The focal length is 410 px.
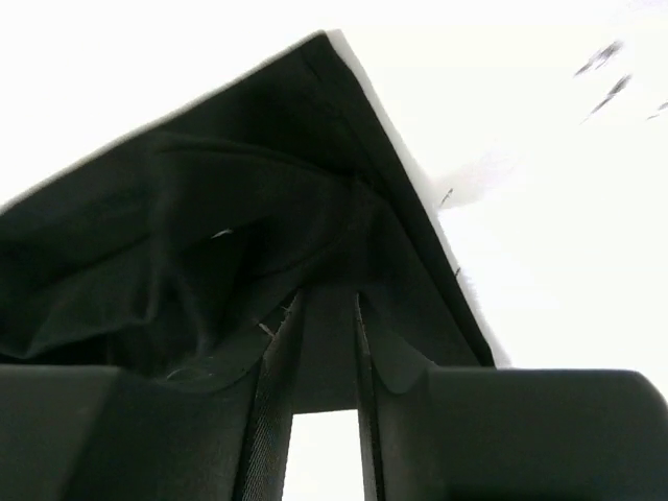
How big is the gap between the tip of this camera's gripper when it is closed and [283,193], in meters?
0.044

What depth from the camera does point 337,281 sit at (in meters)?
0.175

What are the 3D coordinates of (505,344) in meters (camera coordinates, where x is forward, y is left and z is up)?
(0.179, -0.071, -0.043)

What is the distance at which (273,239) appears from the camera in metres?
0.170

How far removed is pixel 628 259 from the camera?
0.141 metres

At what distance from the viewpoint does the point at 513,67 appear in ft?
0.391

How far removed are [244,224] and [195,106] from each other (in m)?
0.049

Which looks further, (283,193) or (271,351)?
(283,193)

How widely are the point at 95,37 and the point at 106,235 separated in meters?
0.093

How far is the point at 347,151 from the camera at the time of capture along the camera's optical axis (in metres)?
0.148

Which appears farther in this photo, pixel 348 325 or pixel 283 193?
pixel 348 325

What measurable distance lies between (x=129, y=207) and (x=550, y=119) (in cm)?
17.6

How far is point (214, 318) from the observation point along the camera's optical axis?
0.623 ft

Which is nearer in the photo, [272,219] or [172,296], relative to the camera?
[272,219]

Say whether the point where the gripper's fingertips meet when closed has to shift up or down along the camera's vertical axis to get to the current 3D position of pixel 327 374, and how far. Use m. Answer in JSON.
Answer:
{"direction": "down", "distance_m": 0.046}

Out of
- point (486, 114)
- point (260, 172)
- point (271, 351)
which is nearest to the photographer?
point (271, 351)

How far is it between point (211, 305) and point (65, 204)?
3.61 inches

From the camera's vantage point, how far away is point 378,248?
0.533 ft

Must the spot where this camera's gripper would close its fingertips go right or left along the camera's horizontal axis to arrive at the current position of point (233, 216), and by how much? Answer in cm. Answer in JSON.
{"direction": "left", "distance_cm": 3.8}

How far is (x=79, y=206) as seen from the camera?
0.649 feet

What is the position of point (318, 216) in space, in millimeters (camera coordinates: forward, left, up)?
(158, 9, 12)

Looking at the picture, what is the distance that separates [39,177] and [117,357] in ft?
0.343

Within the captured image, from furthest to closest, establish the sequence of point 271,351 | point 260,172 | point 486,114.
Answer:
point 260,172 > point 486,114 > point 271,351

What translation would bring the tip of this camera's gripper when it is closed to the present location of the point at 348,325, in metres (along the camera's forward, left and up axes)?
(0.039, -0.008, -0.017)

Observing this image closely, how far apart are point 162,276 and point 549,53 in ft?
0.563

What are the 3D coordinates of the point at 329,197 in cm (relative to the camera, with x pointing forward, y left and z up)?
(15.3, 0.5, 1.9)

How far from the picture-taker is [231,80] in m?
0.147
